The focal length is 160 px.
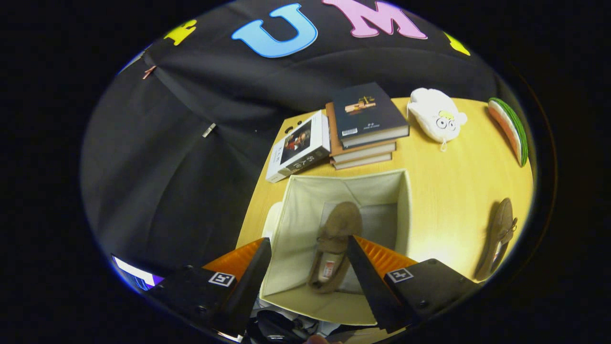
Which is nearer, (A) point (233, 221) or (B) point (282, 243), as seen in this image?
(B) point (282, 243)

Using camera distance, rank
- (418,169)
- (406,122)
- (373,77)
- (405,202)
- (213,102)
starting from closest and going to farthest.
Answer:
(405,202), (406,122), (418,169), (373,77), (213,102)

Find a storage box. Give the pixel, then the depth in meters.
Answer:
(306,200), 0.310 meters

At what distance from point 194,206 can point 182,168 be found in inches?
9.26

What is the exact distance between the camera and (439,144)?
1.053 feet

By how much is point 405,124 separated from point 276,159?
16.48 inches

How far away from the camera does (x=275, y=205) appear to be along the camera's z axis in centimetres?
48.5

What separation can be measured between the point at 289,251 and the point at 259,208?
0.299m

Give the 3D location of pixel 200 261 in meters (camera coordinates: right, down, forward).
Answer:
(-0.588, 0.515, 0.568)

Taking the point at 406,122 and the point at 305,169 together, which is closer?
the point at 406,122

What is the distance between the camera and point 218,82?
546 mm

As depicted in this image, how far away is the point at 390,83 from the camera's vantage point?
49.6 cm

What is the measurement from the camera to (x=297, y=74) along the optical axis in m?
0.542

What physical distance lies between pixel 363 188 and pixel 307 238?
166 millimetres

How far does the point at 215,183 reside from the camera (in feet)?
2.538

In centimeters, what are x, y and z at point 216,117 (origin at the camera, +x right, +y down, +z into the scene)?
(-54.9, -40.9, 73.6)

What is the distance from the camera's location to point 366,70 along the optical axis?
46.7 centimetres

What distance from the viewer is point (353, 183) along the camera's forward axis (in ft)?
0.796

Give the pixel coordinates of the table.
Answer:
(446, 198)
